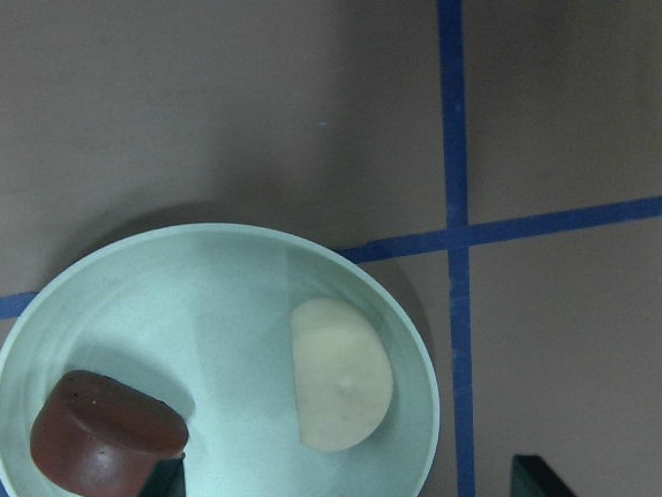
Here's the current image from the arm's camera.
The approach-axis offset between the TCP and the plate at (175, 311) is 87mm.
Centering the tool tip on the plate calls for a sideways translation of 70mm to the left.
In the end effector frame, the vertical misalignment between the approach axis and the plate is 33mm up.
